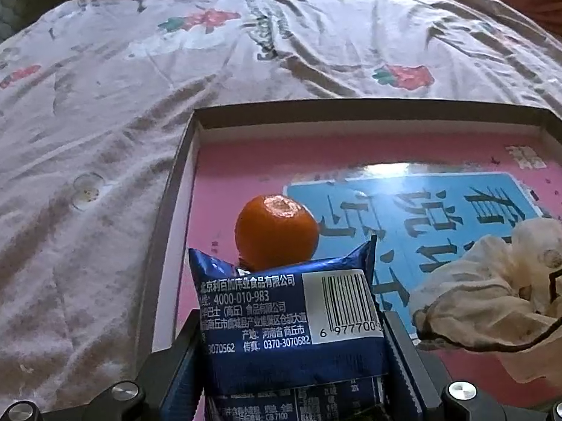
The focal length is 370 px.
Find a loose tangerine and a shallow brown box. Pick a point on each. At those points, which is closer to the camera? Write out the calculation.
Loose tangerine: at (277, 231), depth ≈ 16.9 cm
Shallow brown box: at (364, 114), depth ≈ 26.6 cm
Depths: 16.9 < 26.6
Closer to the camera: loose tangerine
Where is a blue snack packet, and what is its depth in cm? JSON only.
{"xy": [292, 334], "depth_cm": 9.7}
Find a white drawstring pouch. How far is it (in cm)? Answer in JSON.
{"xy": [515, 304], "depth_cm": 11.3}
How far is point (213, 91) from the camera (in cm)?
31.7
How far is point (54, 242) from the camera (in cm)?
19.3
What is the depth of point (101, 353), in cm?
15.2
